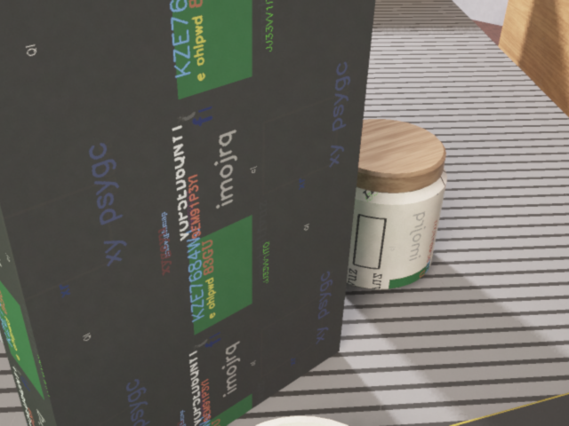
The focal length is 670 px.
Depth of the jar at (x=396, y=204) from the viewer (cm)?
In camera coordinates, the jar at (x=396, y=204) has a depth of 43.0 centimeters.
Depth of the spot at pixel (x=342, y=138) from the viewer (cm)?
In camera coordinates, the spot at pixel (x=342, y=138) has a depth of 33.0 centimeters.
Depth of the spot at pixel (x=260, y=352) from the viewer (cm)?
In camera coordinates, the spot at pixel (x=260, y=352) has a depth of 36.7 centimeters.
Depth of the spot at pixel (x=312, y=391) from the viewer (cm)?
In camera coordinates, the spot at pixel (x=312, y=391) has a depth of 40.0 centimeters.
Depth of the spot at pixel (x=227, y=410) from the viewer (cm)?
In camera coordinates, the spot at pixel (x=227, y=410) has a depth of 37.1 centimeters.
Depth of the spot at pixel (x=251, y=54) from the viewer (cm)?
In camera coordinates, the spot at pixel (x=251, y=54) has a depth of 26.7 centimeters.
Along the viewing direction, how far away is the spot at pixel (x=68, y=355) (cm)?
Measured from the camera, the spot at pixel (x=68, y=355) is 27.3 centimeters away.
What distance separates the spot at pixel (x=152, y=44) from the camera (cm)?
The distance from the camera to the spot at pixel (x=152, y=44) is 23.4 centimeters.
